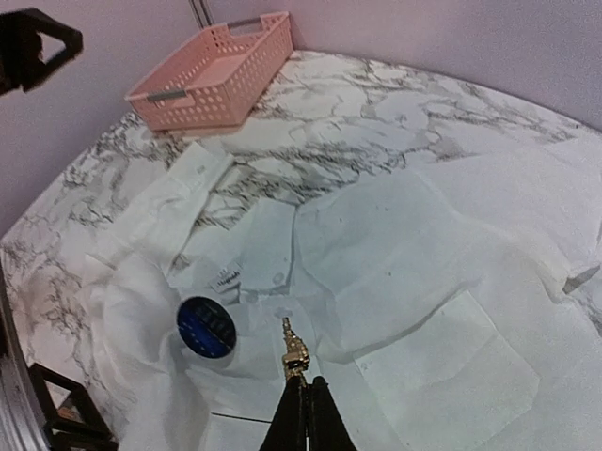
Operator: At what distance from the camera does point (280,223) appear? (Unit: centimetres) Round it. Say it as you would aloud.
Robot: thirty-one centimetres
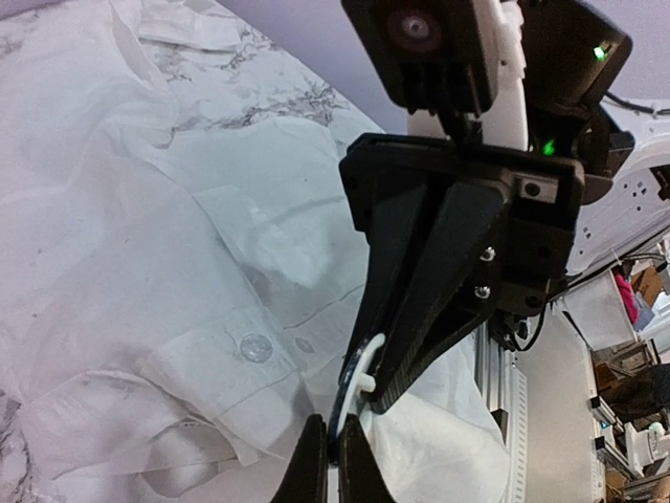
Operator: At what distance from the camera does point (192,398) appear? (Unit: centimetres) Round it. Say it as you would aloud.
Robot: eighteen centimetres
